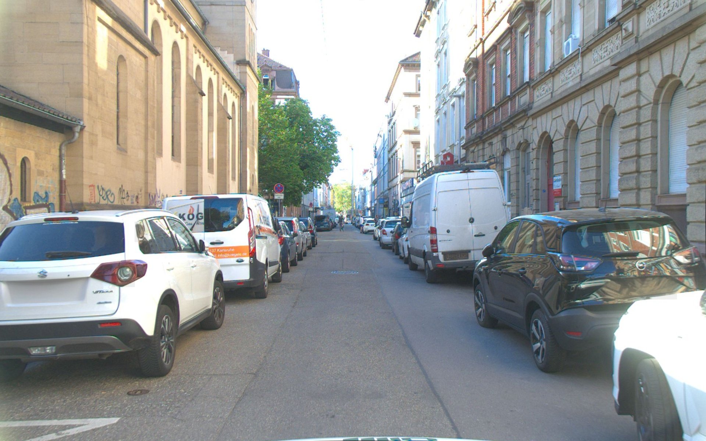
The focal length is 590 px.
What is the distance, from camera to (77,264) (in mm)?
5207

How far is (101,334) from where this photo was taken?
201 inches

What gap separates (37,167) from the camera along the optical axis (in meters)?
12.3

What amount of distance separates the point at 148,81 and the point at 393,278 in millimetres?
9607

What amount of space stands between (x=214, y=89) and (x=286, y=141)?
13.3 metres

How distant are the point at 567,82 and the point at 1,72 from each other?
1393cm

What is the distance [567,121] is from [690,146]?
587 centimetres

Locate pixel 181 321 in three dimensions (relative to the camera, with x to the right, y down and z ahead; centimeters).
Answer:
(-186, 105, 626)

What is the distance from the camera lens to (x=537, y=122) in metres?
18.5

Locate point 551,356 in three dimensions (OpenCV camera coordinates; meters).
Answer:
(1.95, 1.34, 6.00)

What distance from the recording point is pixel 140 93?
693 inches

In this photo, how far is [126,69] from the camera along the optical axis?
16.7 metres

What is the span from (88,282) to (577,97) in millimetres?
13415

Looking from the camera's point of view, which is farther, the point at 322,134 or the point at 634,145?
the point at 322,134

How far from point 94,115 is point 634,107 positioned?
12.0 meters

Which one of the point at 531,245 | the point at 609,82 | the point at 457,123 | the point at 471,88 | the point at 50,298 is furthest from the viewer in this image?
the point at 457,123

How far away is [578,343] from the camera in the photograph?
5.70 m

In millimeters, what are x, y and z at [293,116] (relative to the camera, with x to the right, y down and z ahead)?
(-5910, -8659, 53621)

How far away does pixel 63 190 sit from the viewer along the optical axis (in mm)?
13252

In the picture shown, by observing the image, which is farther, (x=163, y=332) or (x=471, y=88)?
(x=471, y=88)

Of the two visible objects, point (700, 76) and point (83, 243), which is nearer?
point (83, 243)

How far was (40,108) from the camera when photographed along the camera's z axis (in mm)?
11629

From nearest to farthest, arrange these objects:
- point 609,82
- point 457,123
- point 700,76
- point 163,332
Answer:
1. point 163,332
2. point 700,76
3. point 609,82
4. point 457,123
